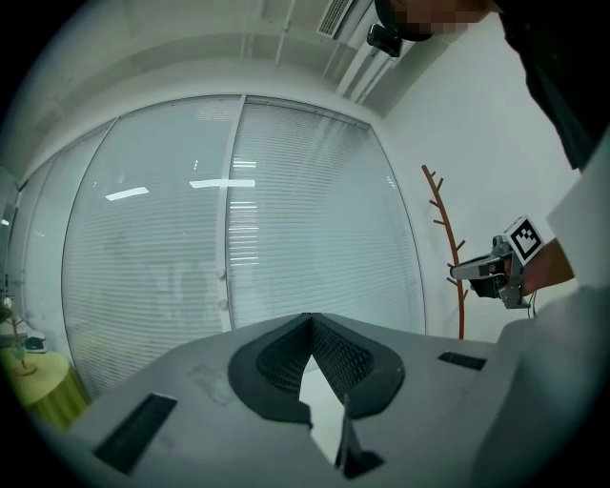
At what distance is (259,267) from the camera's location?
0.484 metres

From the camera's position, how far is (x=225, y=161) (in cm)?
50.9

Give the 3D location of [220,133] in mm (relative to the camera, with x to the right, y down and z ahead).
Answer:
(-404, -521, 524)

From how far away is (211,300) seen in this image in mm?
401

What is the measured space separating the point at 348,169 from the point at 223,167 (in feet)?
2.066

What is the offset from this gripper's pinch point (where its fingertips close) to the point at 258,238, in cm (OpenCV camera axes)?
(-17.8, -7.1, 39.4)

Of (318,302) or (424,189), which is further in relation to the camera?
(424,189)

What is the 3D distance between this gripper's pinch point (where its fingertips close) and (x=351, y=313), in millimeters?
549

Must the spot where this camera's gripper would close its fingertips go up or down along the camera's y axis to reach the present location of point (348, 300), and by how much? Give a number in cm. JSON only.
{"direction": "down", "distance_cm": 18.9}

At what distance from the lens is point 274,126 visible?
25.02 inches

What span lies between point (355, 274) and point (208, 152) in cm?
84.0

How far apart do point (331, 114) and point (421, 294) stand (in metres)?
1.363

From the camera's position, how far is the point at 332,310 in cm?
54.0

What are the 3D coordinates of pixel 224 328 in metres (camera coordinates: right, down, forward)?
(-0.268, 0.280, 0.396)

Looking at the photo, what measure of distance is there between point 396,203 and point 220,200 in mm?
966

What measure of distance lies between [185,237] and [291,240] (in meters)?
0.381

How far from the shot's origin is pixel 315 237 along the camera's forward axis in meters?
0.579

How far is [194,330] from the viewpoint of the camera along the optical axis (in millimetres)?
359

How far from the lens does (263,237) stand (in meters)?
0.510

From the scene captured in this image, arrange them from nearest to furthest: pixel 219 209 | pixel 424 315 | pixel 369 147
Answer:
pixel 219 209 → pixel 424 315 → pixel 369 147

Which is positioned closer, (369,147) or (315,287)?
(315,287)

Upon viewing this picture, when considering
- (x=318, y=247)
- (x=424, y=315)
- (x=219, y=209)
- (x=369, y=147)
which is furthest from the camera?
(x=369, y=147)

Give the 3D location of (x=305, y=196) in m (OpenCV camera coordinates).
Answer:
(-0.002, -0.203, 0.605)

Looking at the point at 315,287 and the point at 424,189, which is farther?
the point at 424,189

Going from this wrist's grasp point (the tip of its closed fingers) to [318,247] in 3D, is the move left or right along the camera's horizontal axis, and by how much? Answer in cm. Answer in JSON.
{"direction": "right", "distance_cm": 4.4}

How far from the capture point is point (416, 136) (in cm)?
79.2

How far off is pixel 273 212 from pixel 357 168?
0.588 m
